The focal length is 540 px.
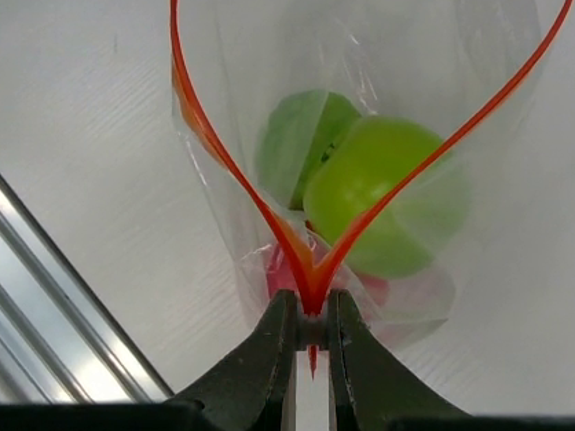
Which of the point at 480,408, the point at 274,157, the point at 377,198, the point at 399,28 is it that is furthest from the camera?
the point at 399,28

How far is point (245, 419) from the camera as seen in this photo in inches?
2.63

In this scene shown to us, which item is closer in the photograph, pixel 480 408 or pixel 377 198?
pixel 377 198

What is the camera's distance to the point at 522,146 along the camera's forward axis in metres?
0.371

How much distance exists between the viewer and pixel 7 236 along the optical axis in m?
0.380

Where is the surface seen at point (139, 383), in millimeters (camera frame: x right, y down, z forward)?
(-98, 112, 365)

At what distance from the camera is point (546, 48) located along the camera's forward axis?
37.8 centimetres

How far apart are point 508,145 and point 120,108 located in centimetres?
27.5

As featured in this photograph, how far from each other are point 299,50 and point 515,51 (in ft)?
0.513

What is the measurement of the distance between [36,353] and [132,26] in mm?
235

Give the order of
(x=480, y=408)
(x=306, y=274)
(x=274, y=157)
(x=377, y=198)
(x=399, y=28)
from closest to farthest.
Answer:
(x=306, y=274), (x=377, y=198), (x=274, y=157), (x=480, y=408), (x=399, y=28)

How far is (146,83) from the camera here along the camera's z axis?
1.277 feet

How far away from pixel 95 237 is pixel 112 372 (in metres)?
0.091

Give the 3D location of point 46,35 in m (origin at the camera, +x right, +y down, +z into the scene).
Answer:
(-0.171, -0.128, 0.397)

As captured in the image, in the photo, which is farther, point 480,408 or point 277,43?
point 277,43

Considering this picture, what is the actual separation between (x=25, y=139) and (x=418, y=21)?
0.290m

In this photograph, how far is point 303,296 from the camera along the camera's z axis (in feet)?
0.436

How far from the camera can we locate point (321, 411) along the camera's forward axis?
72mm

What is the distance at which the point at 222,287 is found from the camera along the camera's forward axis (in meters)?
0.370

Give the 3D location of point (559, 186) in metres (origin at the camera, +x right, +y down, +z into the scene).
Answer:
(0.192, -0.021, 0.367)

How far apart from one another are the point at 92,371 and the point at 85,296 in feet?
0.163

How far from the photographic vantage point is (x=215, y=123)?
382 millimetres
